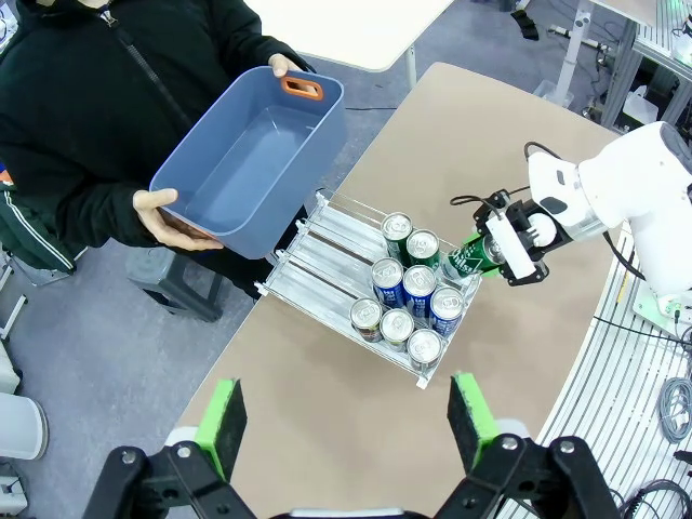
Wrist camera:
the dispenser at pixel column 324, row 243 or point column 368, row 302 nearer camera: Point column 368, row 302.
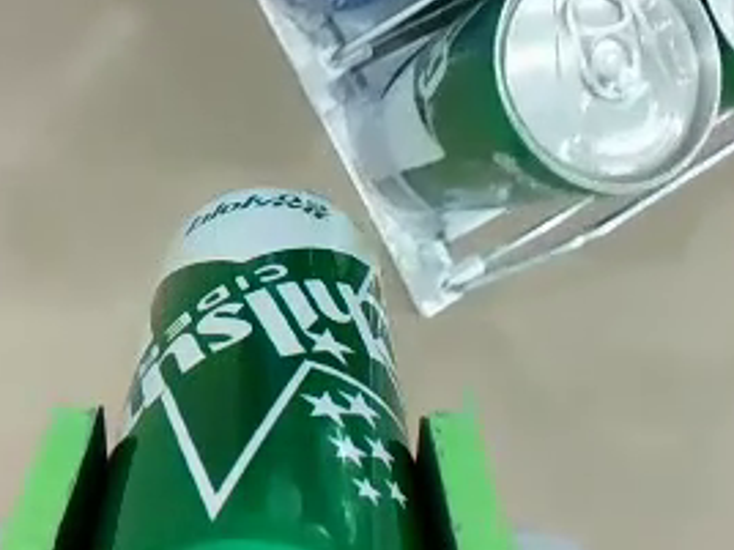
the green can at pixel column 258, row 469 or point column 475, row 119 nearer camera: The green can at pixel column 258, row 469.
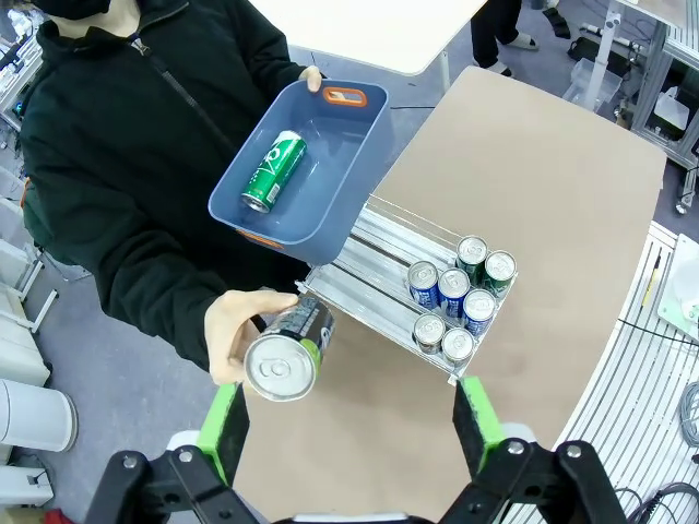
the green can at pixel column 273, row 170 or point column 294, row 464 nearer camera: The green can at pixel column 273, row 170.
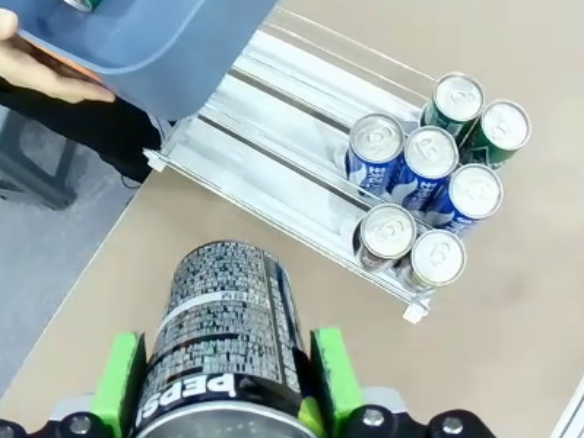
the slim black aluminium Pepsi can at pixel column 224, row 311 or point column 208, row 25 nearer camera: The slim black aluminium Pepsi can at pixel column 224, row 311.
